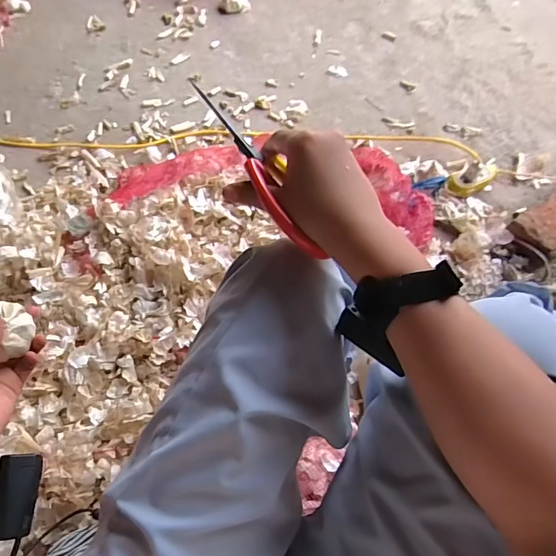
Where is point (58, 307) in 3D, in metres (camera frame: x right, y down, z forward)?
(-0.404, 0.056, 0.727)

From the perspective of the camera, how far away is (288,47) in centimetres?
127.9

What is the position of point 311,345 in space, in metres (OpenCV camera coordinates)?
(0.024, 0.058, 0.351)

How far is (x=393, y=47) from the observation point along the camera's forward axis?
1.301 m

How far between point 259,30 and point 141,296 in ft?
2.947

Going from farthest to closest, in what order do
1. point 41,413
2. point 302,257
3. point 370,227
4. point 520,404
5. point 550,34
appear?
1. point 550,34
2. point 41,413
3. point 302,257
4. point 370,227
5. point 520,404

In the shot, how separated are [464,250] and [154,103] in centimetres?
81.4

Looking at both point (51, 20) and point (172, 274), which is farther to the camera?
point (51, 20)

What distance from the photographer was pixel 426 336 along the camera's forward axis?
287 mm

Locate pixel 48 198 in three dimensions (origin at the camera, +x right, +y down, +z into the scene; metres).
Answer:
(-0.526, -0.175, 0.940)

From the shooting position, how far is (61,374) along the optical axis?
2.157 feet

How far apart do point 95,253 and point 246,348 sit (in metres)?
0.584

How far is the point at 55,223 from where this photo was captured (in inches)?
33.05

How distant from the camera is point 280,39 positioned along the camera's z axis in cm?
129.1

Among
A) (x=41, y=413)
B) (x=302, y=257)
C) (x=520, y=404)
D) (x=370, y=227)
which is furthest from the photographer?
(x=41, y=413)

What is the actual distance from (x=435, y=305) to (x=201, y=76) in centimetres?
107.6

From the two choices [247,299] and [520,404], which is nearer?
[520,404]

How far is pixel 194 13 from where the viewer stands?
51.79 inches

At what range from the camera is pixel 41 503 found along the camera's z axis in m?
0.529

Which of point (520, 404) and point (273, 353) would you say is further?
point (273, 353)

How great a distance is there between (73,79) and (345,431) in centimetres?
117.1

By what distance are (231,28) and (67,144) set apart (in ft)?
1.898

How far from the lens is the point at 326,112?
3.893 ft
